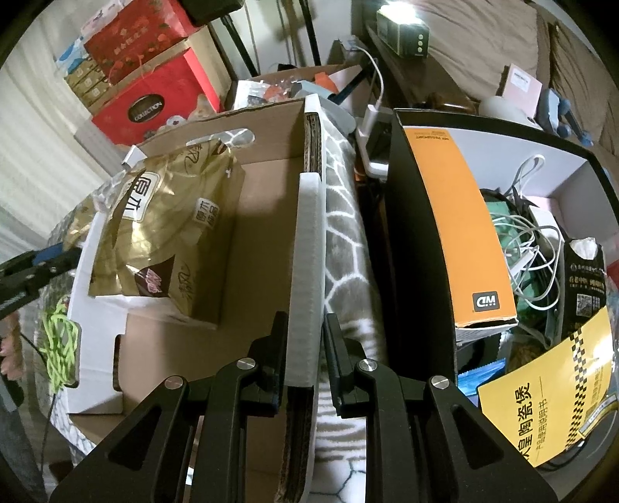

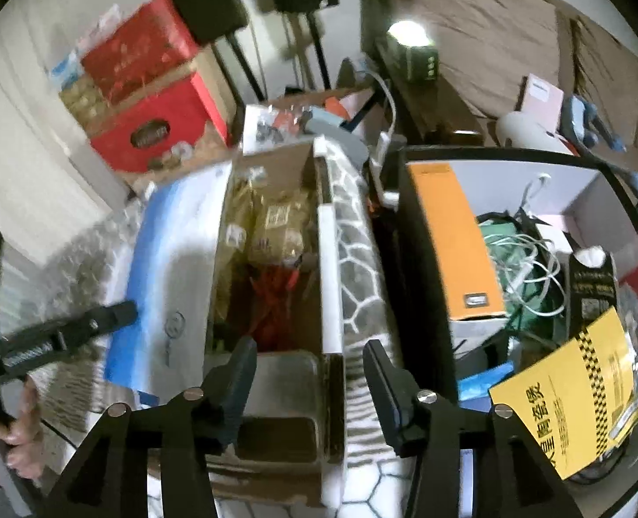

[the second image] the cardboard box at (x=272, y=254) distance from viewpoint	20.0 cm.
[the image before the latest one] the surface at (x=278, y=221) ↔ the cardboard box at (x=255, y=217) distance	2.0 cm.
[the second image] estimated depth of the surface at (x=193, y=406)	6.5 cm.
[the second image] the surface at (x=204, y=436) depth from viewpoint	5.8 cm.
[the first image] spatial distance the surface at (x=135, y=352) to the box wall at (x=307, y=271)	17.7 cm.
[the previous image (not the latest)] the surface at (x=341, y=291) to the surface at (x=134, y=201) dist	14.4 cm.
